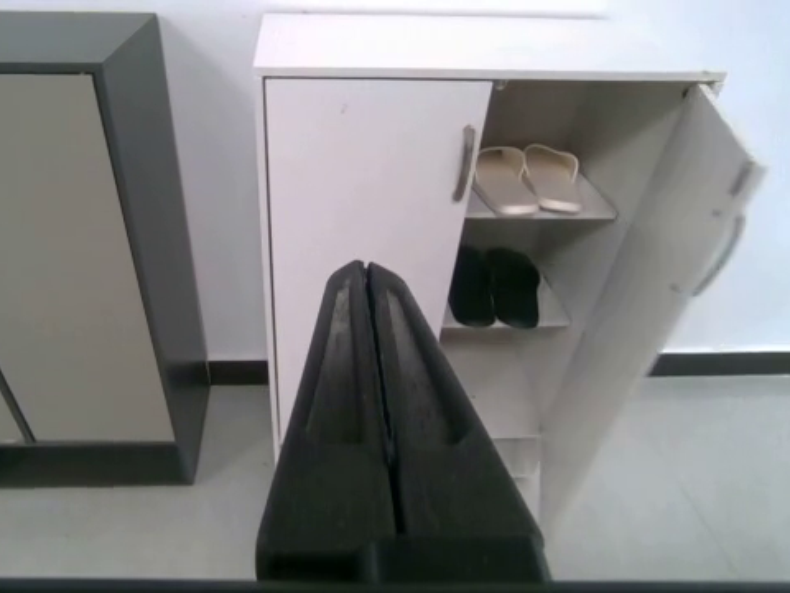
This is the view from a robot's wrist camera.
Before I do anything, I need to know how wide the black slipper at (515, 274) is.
~2.9 inches.
